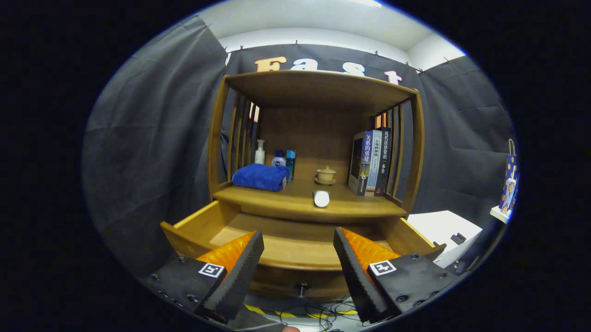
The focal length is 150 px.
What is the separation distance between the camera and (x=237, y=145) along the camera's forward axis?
48.5 centimetres

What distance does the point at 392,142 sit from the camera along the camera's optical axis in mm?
455

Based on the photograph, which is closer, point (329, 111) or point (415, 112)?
point (415, 112)

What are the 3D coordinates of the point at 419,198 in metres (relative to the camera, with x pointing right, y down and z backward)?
(0.904, 0.260, -0.819)

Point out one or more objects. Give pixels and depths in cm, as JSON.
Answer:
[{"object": "pulled-out drawer", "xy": [296, 246], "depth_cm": 35.4}, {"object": "tabletop", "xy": [296, 204], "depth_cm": 38.4}, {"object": "white mouse", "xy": [322, 198], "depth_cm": 38.9}]

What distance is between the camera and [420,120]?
28.9cm

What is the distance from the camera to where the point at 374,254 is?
0.08 metres

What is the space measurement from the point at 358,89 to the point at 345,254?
0.47m

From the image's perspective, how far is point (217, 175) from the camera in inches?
14.51

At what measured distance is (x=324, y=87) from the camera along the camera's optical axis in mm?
394

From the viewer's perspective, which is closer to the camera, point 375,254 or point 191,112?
point 375,254

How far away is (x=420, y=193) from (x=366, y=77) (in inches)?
40.28

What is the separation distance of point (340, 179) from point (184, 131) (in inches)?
33.59

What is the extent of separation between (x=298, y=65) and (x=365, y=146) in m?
0.72

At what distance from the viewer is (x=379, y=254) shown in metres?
0.08

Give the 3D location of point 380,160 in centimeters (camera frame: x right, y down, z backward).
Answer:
(28.2, -2.9, -46.5)

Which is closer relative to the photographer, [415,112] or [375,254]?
[375,254]

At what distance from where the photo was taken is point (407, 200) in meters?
0.34
